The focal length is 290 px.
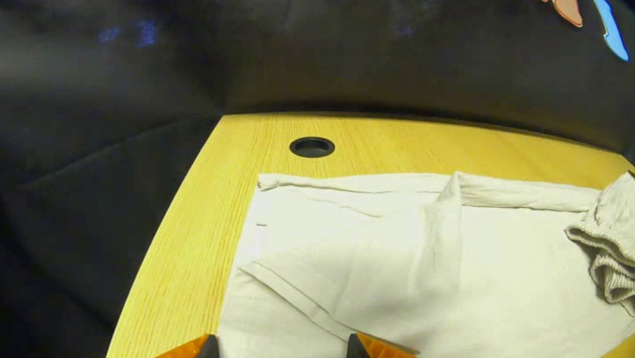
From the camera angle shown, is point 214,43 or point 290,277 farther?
point 214,43

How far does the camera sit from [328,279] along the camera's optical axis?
0.583 ft

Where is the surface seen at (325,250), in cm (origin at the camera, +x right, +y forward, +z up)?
(0.6, 19.5, -5.6)

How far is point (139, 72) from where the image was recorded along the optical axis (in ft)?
1.048

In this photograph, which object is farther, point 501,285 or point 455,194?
point 455,194

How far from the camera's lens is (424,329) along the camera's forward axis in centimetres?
14.5

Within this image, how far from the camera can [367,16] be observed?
326mm

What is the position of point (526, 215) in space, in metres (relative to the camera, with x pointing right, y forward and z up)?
(0.229, 0.250, -0.033)

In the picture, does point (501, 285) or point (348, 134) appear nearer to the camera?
point (501, 285)

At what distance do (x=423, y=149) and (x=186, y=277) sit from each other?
323 millimetres

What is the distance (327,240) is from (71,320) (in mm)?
524

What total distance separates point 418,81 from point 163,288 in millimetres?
436

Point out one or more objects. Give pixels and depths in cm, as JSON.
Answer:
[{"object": "off-white trousers", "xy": [429, 286], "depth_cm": 16.9}]

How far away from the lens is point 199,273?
18.5cm

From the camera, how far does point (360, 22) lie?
331mm

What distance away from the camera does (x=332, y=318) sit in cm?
15.4

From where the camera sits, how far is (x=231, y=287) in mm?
173

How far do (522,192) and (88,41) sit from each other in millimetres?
587
